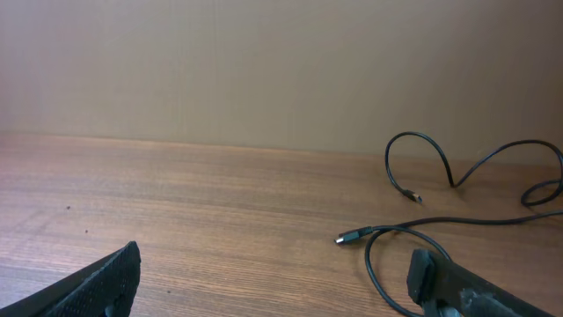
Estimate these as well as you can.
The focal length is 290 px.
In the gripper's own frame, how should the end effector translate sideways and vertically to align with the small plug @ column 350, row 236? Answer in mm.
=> In the gripper's frame, pointing the fingers straight at the small plug @ column 350, row 236 calls for a shift of 92 millimetres to the right and 176 millimetres down.
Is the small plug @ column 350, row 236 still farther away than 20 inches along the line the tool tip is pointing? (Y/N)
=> N
